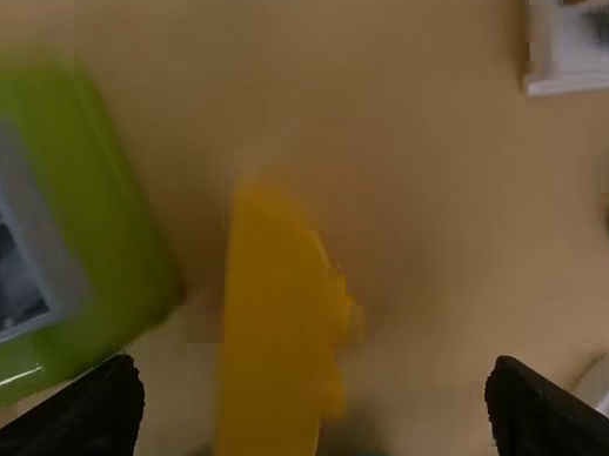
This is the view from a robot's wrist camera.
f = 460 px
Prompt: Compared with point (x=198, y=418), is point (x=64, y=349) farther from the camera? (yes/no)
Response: No.

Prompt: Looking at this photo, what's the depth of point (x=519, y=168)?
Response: 108 millimeters.

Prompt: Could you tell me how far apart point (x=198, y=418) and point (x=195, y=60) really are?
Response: 90 millimeters.

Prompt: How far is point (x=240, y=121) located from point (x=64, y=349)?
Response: 59 millimeters.

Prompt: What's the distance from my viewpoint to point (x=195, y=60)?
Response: 104 millimeters.

